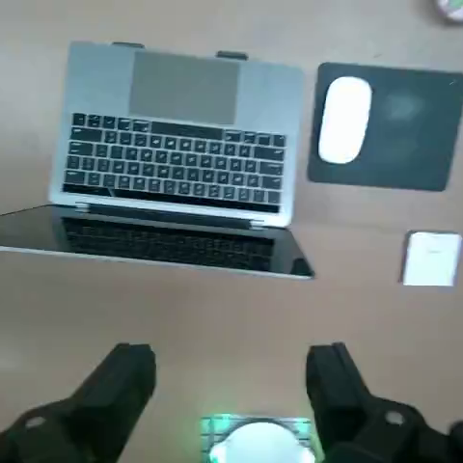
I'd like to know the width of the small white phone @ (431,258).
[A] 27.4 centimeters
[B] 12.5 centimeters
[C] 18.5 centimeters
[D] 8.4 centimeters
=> [D] 8.4 centimeters
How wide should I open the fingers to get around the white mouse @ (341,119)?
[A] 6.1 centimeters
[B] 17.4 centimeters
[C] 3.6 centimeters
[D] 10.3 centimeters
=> [A] 6.1 centimeters
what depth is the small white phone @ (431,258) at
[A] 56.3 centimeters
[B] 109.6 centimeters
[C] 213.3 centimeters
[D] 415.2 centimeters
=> [A] 56.3 centimeters
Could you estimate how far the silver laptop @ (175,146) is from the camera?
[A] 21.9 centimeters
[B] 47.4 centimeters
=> [B] 47.4 centimeters
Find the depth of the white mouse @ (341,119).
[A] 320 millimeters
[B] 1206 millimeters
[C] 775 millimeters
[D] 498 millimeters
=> [D] 498 millimeters
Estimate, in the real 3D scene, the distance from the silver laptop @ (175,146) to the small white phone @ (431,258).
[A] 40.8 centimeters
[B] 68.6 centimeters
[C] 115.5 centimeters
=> [A] 40.8 centimeters
